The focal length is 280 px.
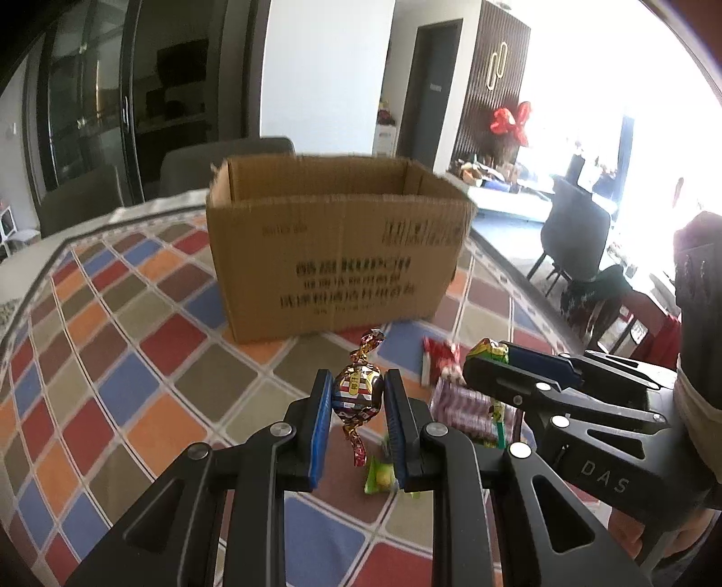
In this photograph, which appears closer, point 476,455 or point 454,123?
point 476,455

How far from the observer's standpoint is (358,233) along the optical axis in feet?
0.687

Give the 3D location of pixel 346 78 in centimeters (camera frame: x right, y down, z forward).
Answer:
(-5.1, -111.4, 101.1)

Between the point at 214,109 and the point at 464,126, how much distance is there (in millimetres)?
2074

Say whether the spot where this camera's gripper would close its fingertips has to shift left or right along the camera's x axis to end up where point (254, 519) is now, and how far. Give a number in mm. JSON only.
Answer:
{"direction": "left", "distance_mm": 22}

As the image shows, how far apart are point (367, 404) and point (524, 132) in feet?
9.516

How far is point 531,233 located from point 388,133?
6.983 ft

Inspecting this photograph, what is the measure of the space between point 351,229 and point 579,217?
4.338ft

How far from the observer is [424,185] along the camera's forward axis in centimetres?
30.3

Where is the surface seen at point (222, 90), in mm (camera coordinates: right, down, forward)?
(-707, -1137, 997)

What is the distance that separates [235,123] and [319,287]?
4.713ft

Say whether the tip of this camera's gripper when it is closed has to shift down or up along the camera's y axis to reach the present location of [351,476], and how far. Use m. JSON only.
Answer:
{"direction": "down", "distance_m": 0.098}

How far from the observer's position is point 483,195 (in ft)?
6.985

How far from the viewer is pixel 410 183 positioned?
325mm

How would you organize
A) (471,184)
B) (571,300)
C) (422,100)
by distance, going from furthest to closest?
(422,100) > (471,184) > (571,300)

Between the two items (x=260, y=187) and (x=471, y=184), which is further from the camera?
(x=471, y=184)

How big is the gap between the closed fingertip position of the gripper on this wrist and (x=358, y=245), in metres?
0.121

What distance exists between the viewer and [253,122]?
103.6 centimetres

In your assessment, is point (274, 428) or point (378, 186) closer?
point (274, 428)

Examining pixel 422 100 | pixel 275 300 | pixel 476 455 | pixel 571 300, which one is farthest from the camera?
pixel 422 100

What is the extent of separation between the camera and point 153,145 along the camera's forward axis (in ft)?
6.821

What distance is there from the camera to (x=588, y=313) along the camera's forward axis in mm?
463

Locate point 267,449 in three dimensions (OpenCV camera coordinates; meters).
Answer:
(-0.025, 0.040, 0.068)

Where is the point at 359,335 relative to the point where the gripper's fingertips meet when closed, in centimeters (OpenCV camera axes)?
(0.3, -0.5, 16.6)

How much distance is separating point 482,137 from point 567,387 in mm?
2808

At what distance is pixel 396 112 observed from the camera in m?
2.935

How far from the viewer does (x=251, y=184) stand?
282mm
